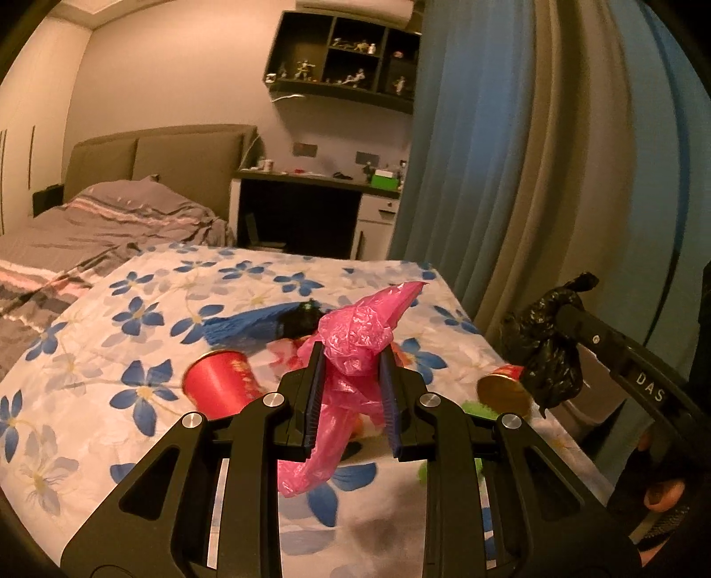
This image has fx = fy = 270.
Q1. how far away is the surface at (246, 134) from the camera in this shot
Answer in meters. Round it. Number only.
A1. 1.5

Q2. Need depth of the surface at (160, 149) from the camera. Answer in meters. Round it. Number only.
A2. 1.4

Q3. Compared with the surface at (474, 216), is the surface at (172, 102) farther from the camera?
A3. yes

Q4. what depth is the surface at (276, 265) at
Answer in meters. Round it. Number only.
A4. 0.6

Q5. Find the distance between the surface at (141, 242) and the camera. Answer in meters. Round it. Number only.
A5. 0.9

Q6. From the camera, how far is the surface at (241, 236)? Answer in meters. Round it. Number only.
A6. 1.5

